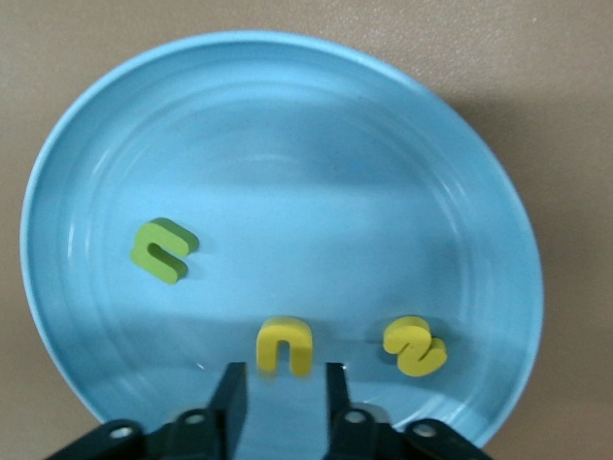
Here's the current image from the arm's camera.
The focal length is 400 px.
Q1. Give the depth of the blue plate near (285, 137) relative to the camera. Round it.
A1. About 0.15 meters.

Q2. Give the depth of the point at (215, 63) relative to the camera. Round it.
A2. About 0.13 meters.

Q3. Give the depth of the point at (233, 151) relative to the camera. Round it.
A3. About 0.15 meters.

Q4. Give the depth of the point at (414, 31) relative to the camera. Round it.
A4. About 0.13 meters.

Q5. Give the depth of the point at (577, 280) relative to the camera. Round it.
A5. About 0.15 meters.

